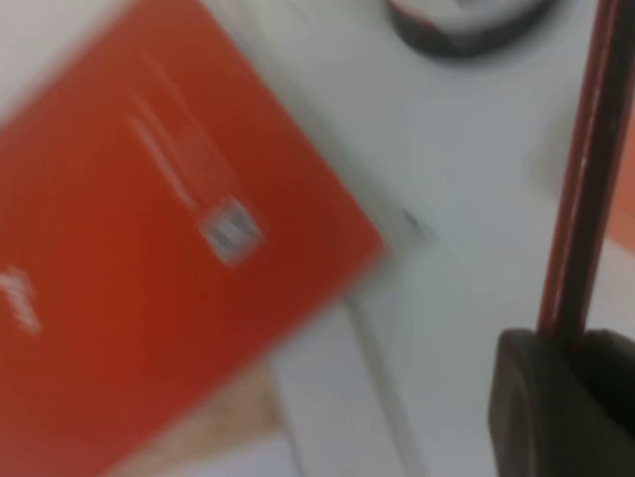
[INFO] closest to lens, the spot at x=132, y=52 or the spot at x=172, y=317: the spot at x=172, y=317
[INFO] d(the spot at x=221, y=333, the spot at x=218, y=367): 1.7cm
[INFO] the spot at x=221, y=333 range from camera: 32.5cm
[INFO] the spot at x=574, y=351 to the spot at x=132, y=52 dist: 37.5cm
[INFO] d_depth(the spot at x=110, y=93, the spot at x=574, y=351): 31.0cm
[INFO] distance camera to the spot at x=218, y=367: 31.8cm
